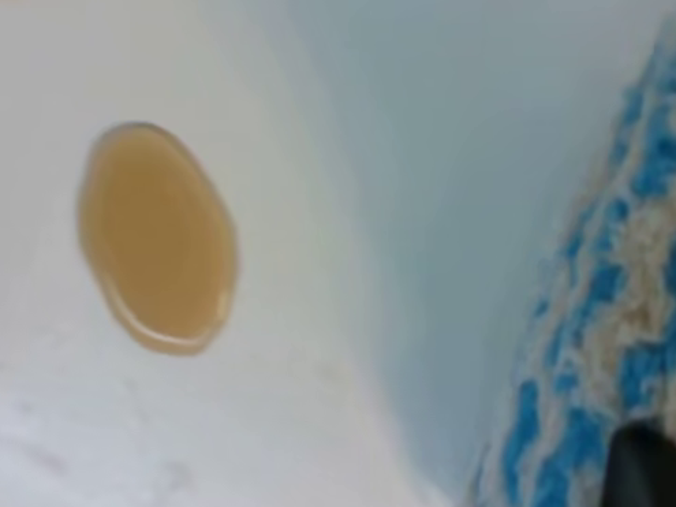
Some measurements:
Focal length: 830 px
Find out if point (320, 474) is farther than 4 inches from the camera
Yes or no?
yes
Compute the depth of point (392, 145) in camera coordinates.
around 8.1 inches
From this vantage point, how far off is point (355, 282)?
around 8.4 inches
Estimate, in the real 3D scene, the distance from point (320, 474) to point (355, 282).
around 2.1 inches
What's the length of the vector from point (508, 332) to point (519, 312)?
around 0.2 inches
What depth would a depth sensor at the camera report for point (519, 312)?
around 7.9 inches
